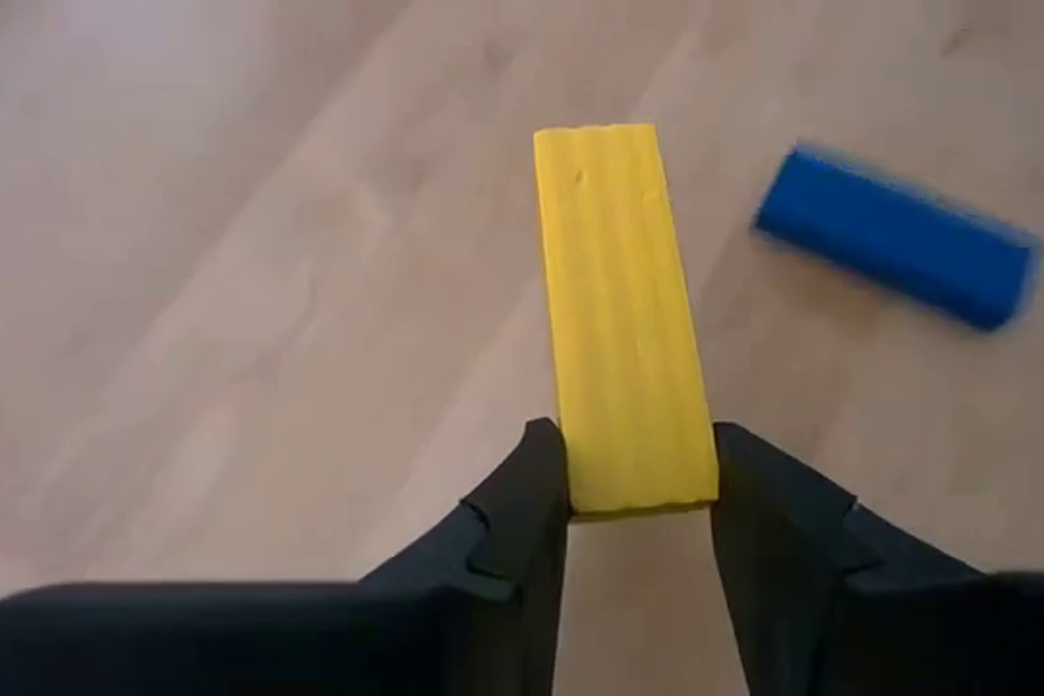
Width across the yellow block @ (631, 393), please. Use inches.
Somewhere near 0.9 in.
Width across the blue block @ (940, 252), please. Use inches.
Somewhere near 1.0 in.
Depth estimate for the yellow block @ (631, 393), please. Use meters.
The depth is 0.099 m.
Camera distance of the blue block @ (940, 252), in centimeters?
It's about 16.3 cm away.
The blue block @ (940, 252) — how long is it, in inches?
I'd put the blue block @ (940, 252) at 2.7 in.
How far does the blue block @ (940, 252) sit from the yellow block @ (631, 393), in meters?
Roughly 0.114 m.
